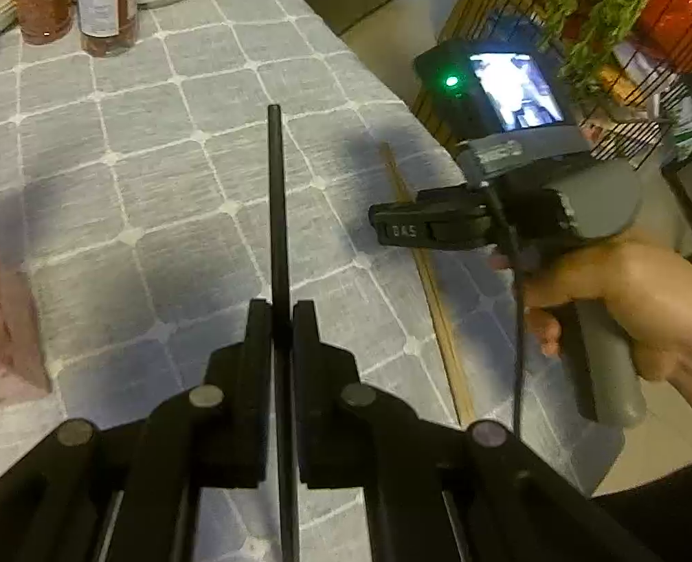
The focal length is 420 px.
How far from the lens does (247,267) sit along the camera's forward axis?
26.9 centimetres

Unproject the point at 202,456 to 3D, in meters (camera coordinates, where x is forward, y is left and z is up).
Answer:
(0.072, 0.026, -0.034)

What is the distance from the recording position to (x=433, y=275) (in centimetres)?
30.7

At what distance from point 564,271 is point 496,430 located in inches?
4.83

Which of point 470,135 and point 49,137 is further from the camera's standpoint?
point 49,137

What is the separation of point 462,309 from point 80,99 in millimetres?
347

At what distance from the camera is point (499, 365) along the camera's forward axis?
0.952ft

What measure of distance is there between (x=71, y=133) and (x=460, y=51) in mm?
282

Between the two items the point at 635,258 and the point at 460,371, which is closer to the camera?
the point at 635,258

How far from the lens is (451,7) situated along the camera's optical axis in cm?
120.9

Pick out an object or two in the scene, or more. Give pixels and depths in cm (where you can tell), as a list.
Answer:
- black chopstick [277,216]
- wooden chopsticks [426,270]: 30.5 cm

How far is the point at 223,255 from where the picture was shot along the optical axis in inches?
10.51

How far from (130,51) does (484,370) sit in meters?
0.40

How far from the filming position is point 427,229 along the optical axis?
20.6 cm

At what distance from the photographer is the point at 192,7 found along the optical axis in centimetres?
35.5

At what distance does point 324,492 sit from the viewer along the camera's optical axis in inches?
8.83

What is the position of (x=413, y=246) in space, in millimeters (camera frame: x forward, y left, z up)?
(219, -35, 17)

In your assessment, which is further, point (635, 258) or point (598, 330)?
point (598, 330)
